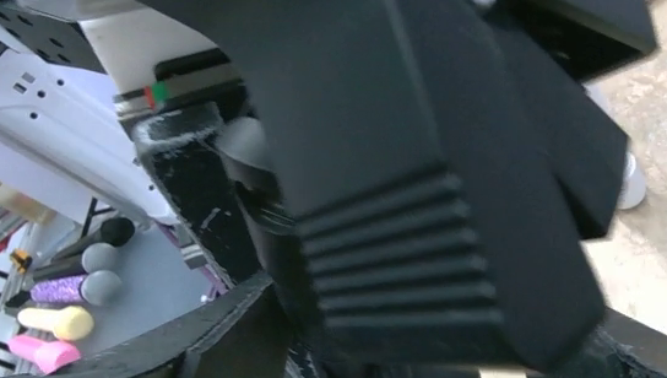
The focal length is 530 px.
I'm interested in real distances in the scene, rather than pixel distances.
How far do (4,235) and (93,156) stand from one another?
4.191ft

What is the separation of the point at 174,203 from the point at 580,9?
0.365 ft

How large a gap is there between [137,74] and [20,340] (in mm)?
929

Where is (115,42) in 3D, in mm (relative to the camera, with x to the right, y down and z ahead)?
(-50, -35, 132)

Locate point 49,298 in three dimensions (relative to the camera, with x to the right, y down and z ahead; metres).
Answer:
(-0.452, 0.176, 0.932)

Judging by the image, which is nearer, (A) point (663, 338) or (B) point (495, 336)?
(B) point (495, 336)

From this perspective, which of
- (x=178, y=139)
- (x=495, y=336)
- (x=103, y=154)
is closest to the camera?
(x=495, y=336)

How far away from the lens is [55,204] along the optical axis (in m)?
1.168

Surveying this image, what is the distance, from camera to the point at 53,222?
1.362m

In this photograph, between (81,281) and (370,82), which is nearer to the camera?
(370,82)

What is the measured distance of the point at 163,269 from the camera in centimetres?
80.6

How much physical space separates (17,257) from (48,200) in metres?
0.279

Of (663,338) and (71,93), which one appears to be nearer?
(663,338)

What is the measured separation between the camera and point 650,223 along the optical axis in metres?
0.383

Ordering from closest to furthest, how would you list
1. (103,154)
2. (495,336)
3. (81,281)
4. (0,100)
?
(495,336) < (0,100) < (103,154) < (81,281)

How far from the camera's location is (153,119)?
13.6cm

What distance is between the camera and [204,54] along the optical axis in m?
0.143

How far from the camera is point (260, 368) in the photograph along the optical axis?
117mm

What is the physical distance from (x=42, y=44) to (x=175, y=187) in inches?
6.23

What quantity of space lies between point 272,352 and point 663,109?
438 millimetres

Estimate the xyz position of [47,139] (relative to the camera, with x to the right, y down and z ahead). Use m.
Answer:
(-0.242, -0.043, 0.492)

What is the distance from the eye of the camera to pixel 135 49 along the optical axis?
5.36 inches

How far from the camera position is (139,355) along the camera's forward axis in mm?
83
